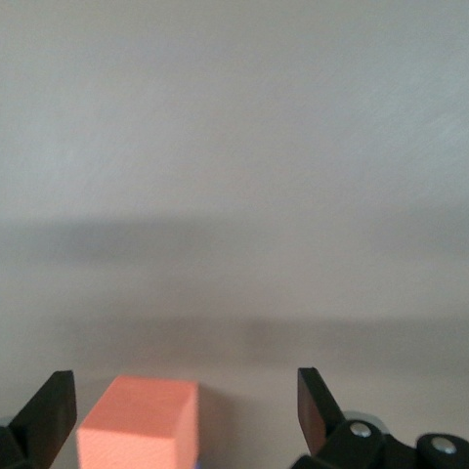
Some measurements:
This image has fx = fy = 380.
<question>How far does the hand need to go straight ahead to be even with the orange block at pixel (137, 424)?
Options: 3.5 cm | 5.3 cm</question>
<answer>5.3 cm</answer>
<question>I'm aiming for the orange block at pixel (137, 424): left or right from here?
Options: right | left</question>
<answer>left</answer>
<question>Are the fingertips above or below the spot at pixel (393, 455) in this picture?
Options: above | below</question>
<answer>above</answer>
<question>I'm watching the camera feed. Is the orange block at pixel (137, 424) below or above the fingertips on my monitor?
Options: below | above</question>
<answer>below</answer>
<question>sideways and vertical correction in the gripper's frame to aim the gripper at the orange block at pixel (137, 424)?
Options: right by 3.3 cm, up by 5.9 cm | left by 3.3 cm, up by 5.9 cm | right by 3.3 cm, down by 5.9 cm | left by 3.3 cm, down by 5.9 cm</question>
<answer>left by 3.3 cm, down by 5.9 cm</answer>
